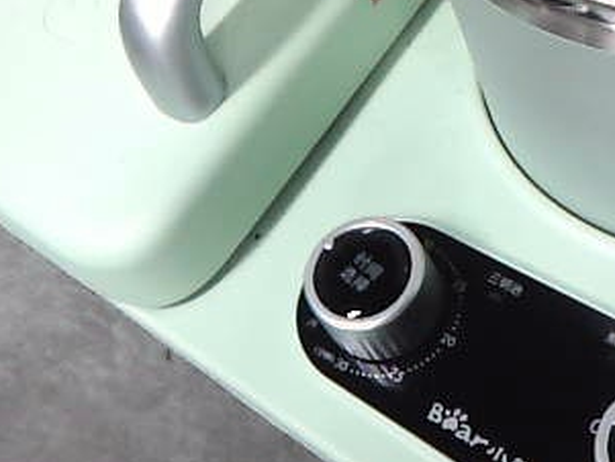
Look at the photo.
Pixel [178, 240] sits 0.259 m from the camera.
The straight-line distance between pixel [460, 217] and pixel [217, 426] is 0.119 m.
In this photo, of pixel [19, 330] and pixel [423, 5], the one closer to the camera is pixel [423, 5].
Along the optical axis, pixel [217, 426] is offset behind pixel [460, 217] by 0.060 m.
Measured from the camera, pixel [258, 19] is 0.267 m away.
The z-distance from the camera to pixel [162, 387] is 0.333 m.
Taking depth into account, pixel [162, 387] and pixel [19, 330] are 0.076 m apart.
